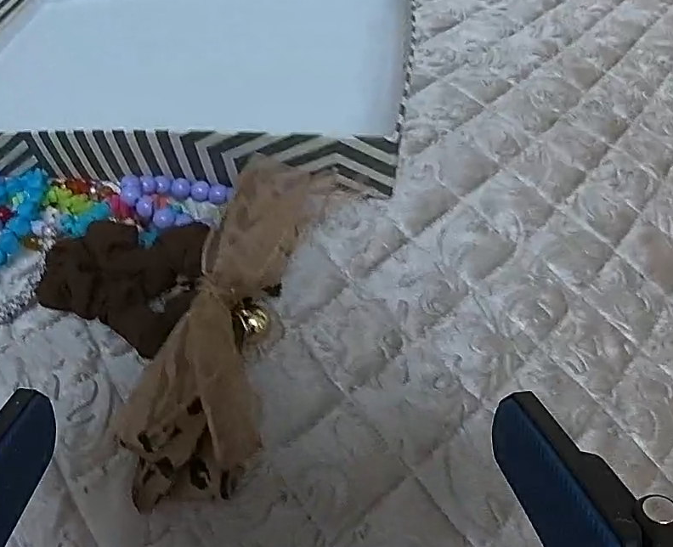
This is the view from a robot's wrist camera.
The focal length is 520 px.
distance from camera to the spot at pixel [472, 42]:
31 cm
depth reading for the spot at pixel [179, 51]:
31 cm
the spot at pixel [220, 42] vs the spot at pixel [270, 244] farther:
the spot at pixel [220, 42]
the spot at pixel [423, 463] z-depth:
16 cm
